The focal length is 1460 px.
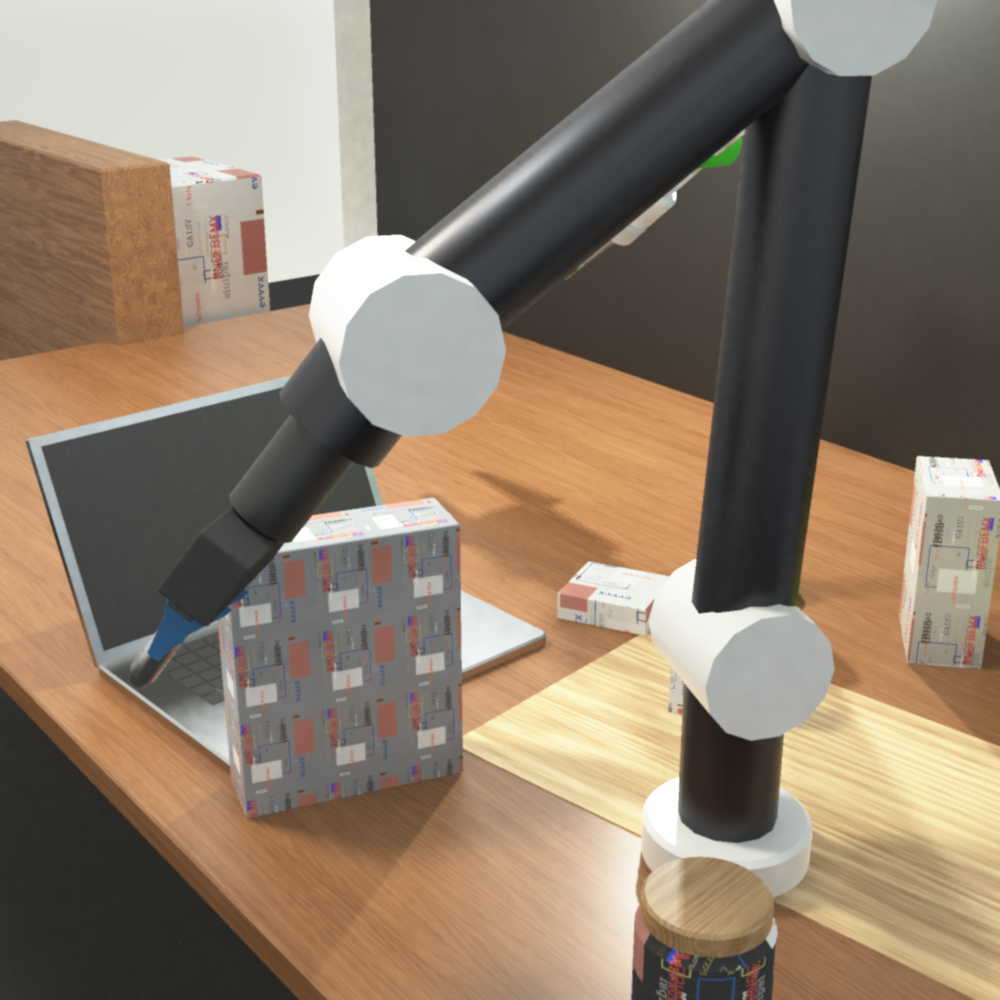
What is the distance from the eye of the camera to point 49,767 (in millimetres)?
2565

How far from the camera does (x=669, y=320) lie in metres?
2.025

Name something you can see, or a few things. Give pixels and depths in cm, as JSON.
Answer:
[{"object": "jar", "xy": [704, 933], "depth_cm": 75.8}]

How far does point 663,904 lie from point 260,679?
383 mm

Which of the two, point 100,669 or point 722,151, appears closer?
point 100,669

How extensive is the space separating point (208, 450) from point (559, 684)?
40.1 cm

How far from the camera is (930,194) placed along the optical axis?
64.72 inches

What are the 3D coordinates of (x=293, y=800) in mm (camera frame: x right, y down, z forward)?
(-155, 226, 1095)

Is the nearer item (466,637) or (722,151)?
(466,637)

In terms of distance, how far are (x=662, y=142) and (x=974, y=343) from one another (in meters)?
0.964

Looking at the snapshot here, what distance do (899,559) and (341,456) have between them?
868mm

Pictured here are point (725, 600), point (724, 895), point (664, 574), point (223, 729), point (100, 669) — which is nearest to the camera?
point (724, 895)

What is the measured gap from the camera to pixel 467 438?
1.864 meters

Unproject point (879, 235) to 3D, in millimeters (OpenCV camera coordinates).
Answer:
(446, -311, 1712)

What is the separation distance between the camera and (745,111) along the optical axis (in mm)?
804

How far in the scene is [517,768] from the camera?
114.7cm

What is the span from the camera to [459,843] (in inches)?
41.64

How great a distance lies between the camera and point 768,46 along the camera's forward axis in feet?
2.601
